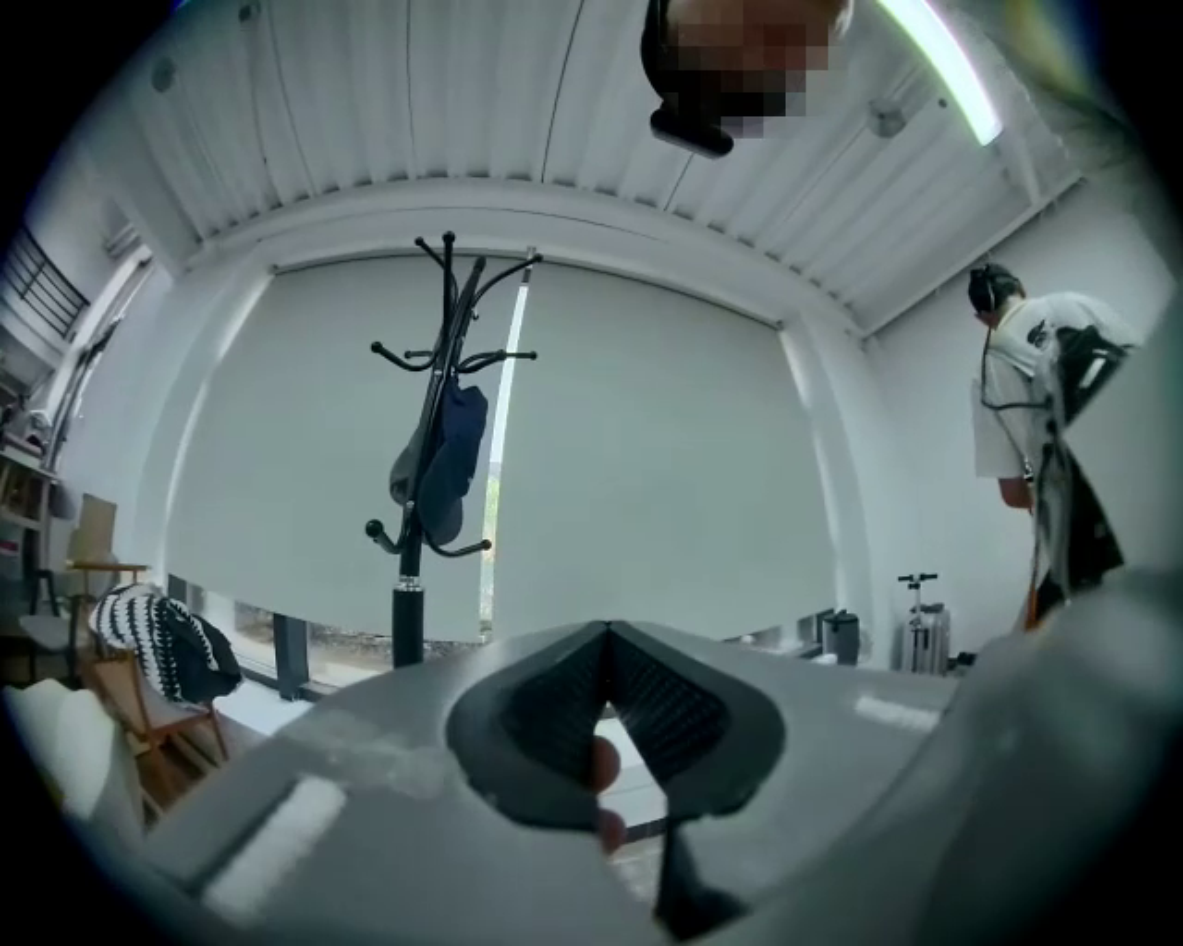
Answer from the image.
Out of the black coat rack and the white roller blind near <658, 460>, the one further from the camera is the white roller blind.
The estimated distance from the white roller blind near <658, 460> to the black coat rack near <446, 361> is eighty-five centimetres.
